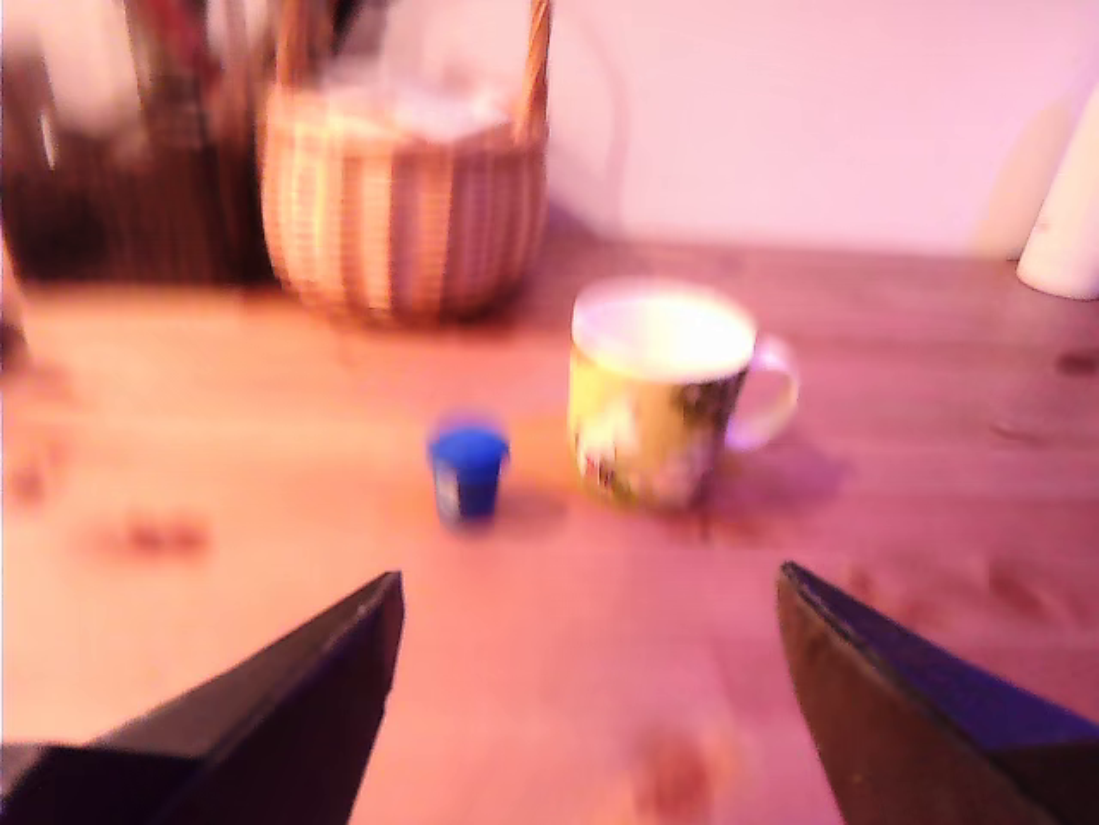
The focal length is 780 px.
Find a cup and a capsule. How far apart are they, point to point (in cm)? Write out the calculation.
Cup: pixel (660, 392), depth ≈ 31.9 cm
Capsule: pixel (467, 471), depth ≈ 31.4 cm
Offset in the image plane ≈ 8.5 cm
Depth offset = 31.9 - 31.4 = 0.5 cm
Straight-line distance = sqrt(offset in the image plane^2 + depth offset^2) = sqrt(8.5^2 + 0.5^2) = 8.5 cm
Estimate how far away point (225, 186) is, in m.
0.480
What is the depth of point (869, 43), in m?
0.624
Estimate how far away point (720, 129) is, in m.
0.654
